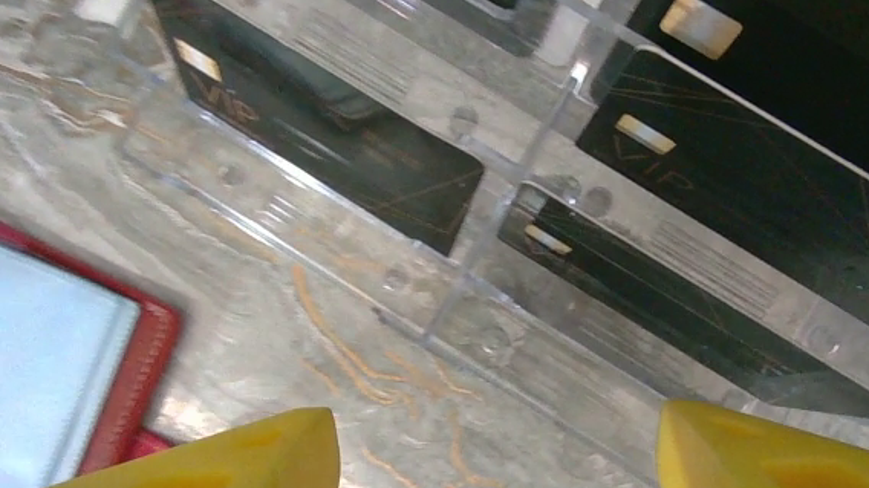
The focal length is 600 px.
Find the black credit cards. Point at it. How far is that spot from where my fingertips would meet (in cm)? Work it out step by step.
Where the fingertips would meet: pixel (498, 431), depth ≈ 9.3 cm
Black credit cards: pixel (360, 150), depth ≈ 13.5 cm
Forward = object depth − fingertip depth = 13.5 − 9.3 = 4.2 cm
Right of the fingertips ≈ -3.1 cm
Down from the fingertips ≈ -4.8 cm
Distance = √(forward² + right² + down²) = √(4.2² + (-3.1)² + (-4.8)²) = 7.1 cm
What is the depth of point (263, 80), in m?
0.133
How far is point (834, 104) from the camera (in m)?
0.093
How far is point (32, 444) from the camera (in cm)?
19.2
